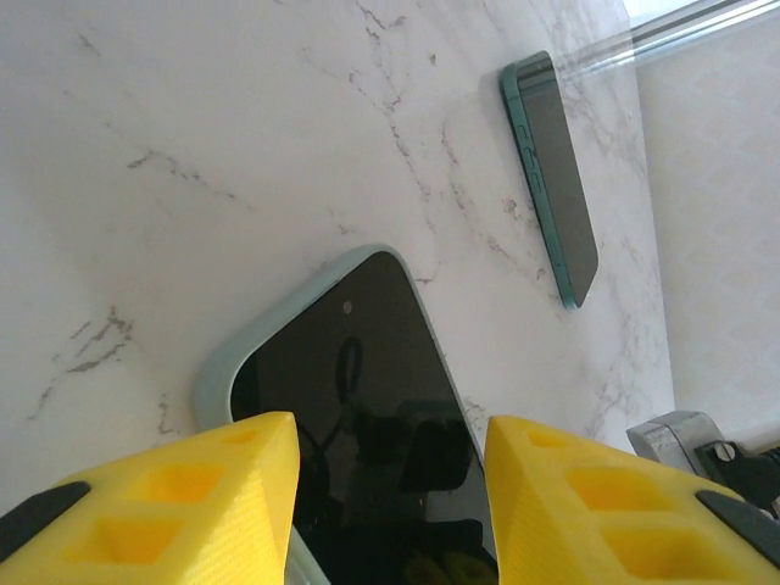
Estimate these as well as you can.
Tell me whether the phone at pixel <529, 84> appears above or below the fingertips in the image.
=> above
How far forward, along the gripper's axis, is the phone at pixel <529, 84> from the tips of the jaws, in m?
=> 0.209 m
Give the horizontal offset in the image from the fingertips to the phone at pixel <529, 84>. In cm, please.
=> right 7.1 cm
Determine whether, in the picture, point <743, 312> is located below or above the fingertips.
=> above
